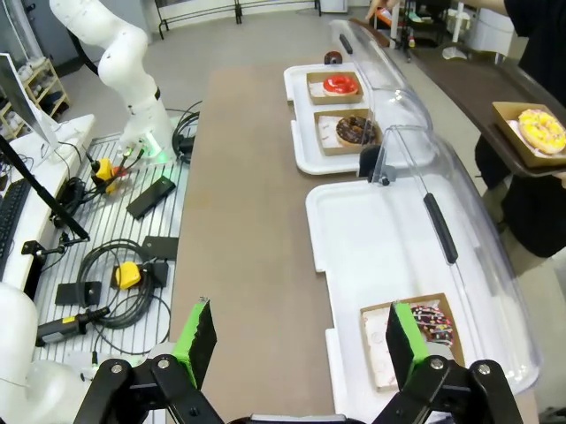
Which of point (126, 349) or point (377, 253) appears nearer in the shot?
point (377, 253)

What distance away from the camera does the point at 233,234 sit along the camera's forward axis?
0.59 m

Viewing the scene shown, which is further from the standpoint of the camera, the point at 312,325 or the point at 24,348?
the point at 312,325

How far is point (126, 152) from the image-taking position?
0.92 m

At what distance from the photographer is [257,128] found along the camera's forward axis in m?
0.77

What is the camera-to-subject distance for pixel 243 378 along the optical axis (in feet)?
1.45

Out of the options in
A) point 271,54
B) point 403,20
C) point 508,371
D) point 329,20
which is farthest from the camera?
point 329,20

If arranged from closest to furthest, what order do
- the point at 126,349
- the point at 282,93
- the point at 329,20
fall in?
the point at 126,349
the point at 282,93
the point at 329,20

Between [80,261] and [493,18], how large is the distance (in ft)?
11.13

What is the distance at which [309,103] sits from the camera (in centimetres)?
79.6

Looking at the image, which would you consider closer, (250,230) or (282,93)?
(250,230)

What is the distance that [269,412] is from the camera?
1.340 ft

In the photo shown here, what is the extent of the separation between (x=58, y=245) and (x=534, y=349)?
112.9cm

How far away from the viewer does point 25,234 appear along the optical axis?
2.467ft

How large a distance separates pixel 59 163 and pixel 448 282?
3.904 feet

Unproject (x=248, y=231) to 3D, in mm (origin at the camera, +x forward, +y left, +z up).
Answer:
(596, 64, -24)

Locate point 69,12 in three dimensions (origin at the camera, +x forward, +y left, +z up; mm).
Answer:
(526, 509, 491)

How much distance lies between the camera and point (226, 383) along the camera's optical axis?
438 mm

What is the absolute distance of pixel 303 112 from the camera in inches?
30.33

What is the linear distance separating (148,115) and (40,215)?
465 millimetres

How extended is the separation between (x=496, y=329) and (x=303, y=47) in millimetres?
3111

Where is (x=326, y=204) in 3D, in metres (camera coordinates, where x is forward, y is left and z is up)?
(0.599, -0.082, 0.027)

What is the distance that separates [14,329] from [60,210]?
1.224 feet
